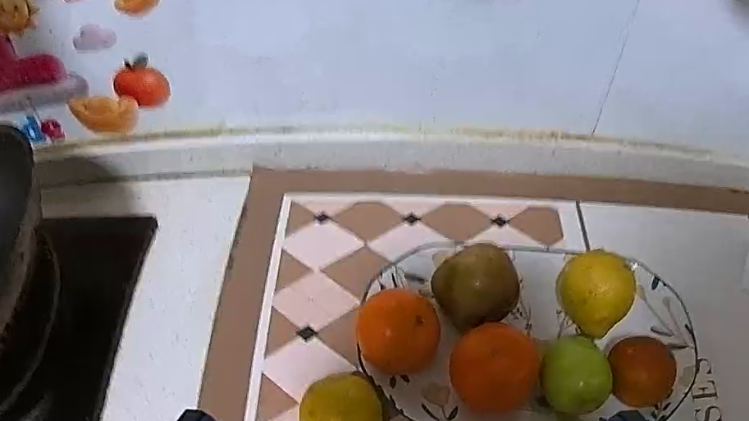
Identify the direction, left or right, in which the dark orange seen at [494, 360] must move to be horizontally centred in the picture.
left
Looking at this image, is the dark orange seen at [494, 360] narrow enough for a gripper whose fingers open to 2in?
no
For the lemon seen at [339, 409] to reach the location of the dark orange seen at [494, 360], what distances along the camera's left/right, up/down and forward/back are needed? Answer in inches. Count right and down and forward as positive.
4.0, -1.1, 0.6
